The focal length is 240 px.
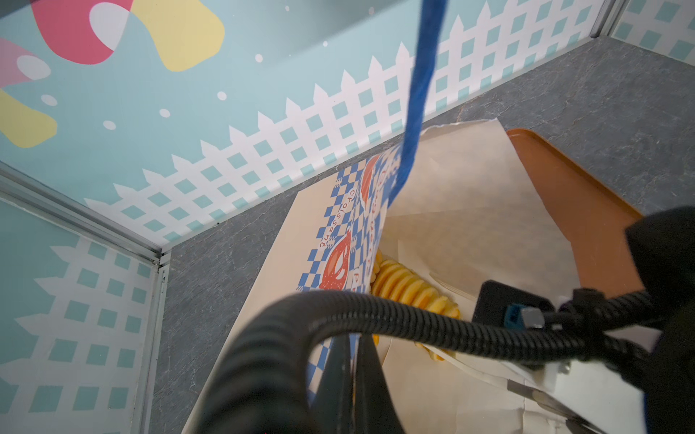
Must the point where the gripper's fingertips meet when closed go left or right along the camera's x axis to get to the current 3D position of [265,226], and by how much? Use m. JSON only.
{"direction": "left", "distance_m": 0.183}

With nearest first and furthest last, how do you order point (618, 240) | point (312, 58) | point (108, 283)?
point (618, 240) → point (312, 58) → point (108, 283)

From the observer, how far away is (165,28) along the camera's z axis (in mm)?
339

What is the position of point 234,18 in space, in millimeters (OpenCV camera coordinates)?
(-175, -264, 357)

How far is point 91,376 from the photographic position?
394 millimetres

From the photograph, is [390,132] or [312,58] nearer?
[312,58]

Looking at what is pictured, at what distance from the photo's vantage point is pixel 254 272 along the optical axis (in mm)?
458

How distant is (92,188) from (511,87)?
87.5cm

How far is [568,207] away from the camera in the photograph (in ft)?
1.218

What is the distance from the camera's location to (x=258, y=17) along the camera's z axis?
0.366 m

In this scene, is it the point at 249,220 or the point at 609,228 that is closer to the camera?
the point at 609,228

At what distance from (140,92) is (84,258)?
320 millimetres

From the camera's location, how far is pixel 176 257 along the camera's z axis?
0.530 metres

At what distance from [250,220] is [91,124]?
0.928ft

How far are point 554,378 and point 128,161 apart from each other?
614 millimetres

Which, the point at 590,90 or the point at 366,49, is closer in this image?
the point at 366,49

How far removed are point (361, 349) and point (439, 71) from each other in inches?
23.10

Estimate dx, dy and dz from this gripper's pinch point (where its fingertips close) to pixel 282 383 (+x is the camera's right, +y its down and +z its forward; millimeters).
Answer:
(-12, -21, -50)

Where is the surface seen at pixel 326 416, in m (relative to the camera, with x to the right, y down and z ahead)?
(-0.006, 0.047, 0.059)

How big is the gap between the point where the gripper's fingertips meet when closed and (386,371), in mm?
246

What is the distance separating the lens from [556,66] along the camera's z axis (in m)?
0.548

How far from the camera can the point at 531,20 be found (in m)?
0.525

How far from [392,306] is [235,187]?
1.815 ft

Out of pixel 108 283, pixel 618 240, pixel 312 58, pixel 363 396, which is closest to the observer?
pixel 363 396

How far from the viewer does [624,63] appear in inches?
19.81

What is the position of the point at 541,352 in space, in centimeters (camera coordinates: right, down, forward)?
(6.3, 4.5, 8.1)

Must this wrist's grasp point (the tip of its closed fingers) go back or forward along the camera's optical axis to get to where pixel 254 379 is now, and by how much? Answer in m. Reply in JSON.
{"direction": "back", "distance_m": 0.050}
